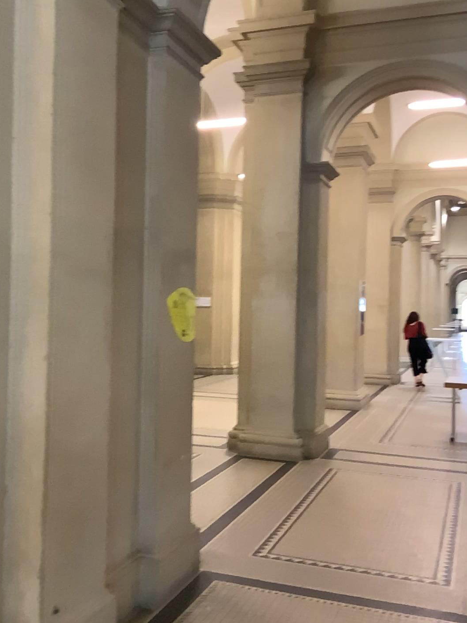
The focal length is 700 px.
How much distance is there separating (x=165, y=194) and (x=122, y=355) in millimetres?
937

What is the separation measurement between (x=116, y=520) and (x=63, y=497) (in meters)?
0.75

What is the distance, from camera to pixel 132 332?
3.74 m

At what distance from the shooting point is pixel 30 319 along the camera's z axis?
112 inches

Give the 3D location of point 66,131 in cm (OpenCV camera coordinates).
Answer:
(-69, -75, 288)

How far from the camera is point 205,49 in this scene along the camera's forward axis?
418 cm

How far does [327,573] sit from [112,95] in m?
2.98

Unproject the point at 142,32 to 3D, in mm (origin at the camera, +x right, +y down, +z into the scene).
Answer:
(-483, -1483, 3693)

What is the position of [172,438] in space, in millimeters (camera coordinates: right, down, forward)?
(-351, 724, 4028)

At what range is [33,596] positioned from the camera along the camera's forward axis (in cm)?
280

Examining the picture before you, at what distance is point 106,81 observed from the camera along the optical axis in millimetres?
3261

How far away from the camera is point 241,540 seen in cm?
473

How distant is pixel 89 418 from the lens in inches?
126

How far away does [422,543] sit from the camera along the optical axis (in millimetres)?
4766

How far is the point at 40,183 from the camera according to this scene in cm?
281
